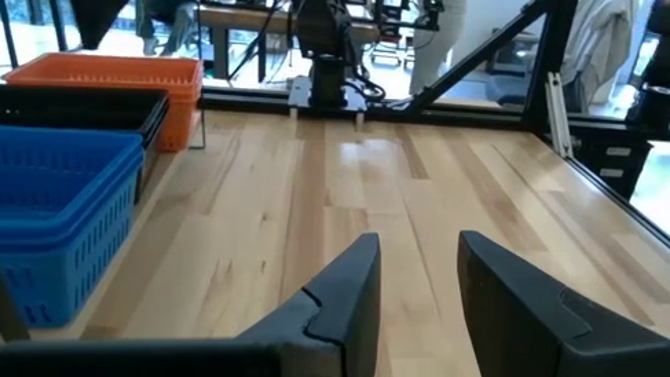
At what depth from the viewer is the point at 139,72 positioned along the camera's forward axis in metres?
0.527

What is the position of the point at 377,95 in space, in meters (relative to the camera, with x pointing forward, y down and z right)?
(0.780, -0.164, 0.076)

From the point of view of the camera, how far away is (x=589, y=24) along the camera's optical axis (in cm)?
215.2

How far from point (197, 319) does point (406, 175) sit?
0.323 metres

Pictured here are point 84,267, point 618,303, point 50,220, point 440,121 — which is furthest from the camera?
point 440,121

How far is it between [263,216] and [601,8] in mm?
2352

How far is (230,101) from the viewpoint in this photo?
0.737m

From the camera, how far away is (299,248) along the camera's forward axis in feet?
1.341

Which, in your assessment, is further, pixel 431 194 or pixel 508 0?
pixel 508 0

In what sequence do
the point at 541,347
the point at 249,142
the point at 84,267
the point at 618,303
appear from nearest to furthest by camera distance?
1. the point at 541,347
2. the point at 84,267
3. the point at 618,303
4. the point at 249,142

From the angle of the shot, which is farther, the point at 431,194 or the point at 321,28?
the point at 321,28

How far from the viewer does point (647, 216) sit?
492 millimetres

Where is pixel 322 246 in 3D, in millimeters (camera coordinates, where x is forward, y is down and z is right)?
(411, 53, -10)

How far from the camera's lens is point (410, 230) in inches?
17.61

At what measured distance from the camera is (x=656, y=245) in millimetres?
448

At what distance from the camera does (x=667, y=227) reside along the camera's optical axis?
48.0 centimetres

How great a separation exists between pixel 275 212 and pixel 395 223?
12.2 cm

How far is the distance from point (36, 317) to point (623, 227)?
0.538 meters

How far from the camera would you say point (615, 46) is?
2.141m

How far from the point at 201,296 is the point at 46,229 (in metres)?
0.140

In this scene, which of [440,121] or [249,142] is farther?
[440,121]

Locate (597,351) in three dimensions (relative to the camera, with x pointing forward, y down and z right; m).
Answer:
(0.049, 0.019, 0.031)

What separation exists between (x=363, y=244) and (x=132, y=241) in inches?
12.19
